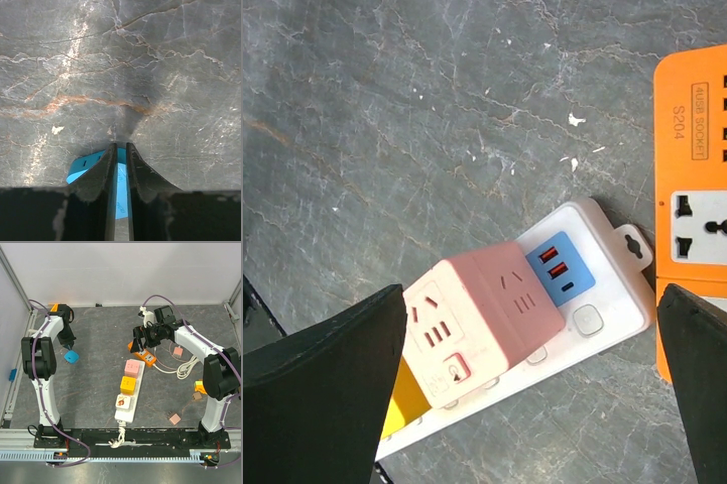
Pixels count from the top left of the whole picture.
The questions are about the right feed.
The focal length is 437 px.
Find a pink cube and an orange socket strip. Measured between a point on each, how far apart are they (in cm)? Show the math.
Pink cube: at (479, 312), depth ≈ 19.5 cm
Orange socket strip: at (714, 191), depth ≈ 19.4 cm
Offset across the image ≈ 11.8 cm
Depth offset = 19.5 - 19.4 = 0.1 cm
Straight-line distance = √(offset across the image² + depth offset²) = √(11.8² + 0.1²) = 11.8 cm
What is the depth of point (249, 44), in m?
0.385
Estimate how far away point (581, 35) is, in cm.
24.1
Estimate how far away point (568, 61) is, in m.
0.248
